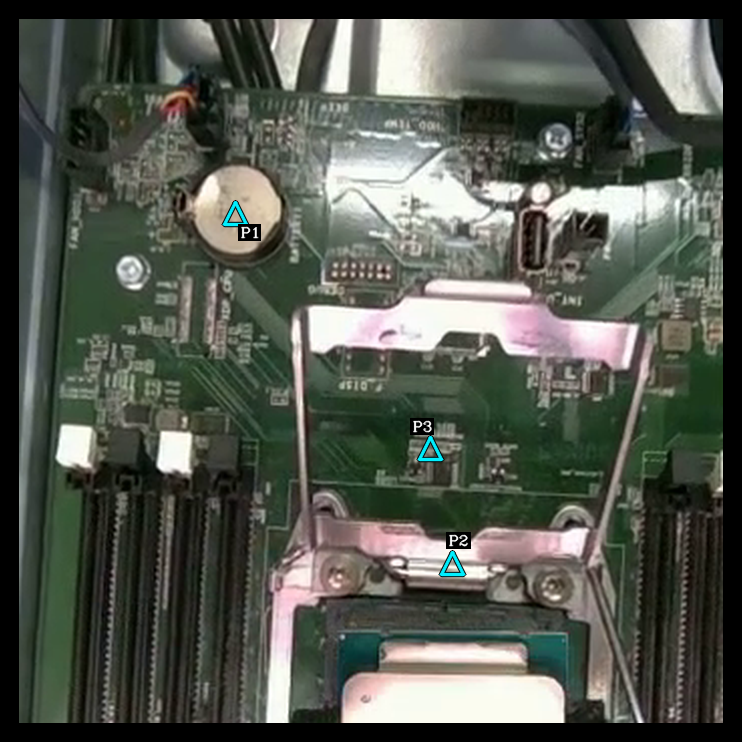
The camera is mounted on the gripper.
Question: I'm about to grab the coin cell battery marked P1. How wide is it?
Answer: About 2.0 cm.

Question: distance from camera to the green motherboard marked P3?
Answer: 18.0 cm from the camera.

